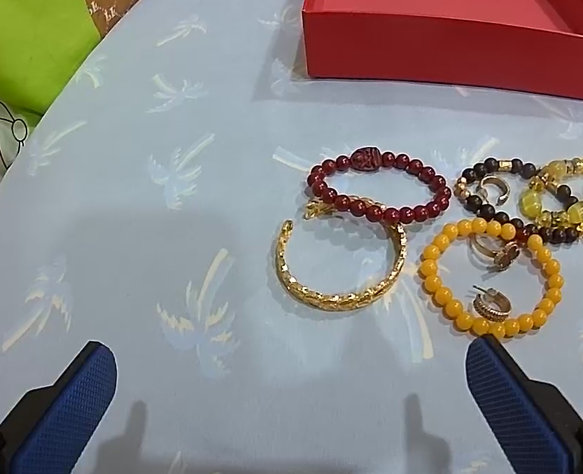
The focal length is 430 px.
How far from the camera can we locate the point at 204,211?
0.215 m

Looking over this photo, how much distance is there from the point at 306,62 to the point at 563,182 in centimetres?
17.4

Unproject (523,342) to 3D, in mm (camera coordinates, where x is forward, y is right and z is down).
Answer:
(161, 99, 46)

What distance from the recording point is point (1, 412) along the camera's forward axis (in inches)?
6.11

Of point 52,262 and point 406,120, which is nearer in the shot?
point 52,262

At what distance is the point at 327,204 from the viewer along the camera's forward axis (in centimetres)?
20.9

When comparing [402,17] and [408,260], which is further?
[402,17]

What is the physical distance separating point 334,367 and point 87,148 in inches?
7.97

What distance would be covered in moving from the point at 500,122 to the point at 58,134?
29.3 cm

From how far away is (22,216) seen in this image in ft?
0.731

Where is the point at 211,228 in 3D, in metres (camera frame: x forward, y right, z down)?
(0.209, -0.039, -0.004)

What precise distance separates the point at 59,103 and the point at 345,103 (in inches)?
8.48

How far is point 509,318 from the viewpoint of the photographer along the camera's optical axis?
16.8 cm

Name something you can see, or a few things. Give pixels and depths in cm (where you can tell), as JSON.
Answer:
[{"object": "open red cardboard box", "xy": [469, 40], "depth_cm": 22.6}, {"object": "small gold hoop earring", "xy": [488, 304]}, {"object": "small gold ring", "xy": [491, 189]}]

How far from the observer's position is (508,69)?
9.31 inches

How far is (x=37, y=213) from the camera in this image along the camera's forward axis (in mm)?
223

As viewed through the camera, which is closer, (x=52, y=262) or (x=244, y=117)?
(x=52, y=262)

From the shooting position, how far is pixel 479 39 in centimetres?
22.3
